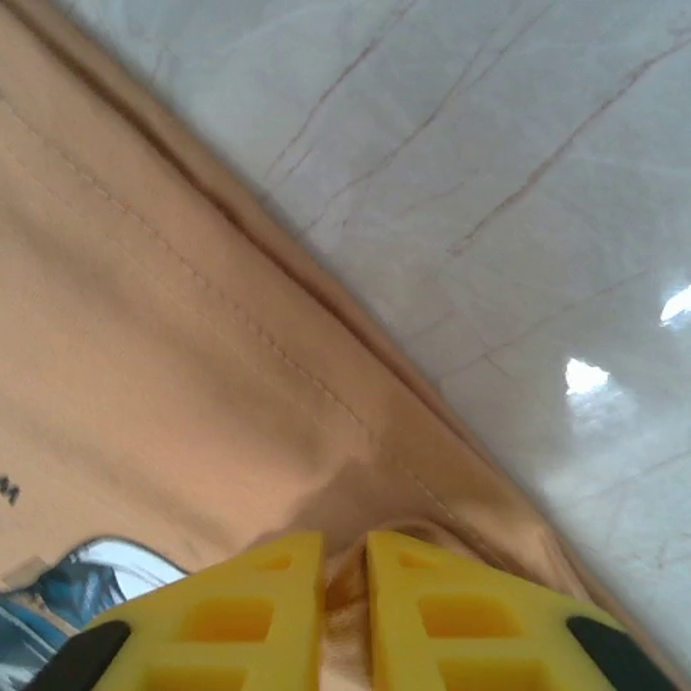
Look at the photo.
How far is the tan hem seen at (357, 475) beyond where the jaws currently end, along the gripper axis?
0.012 m
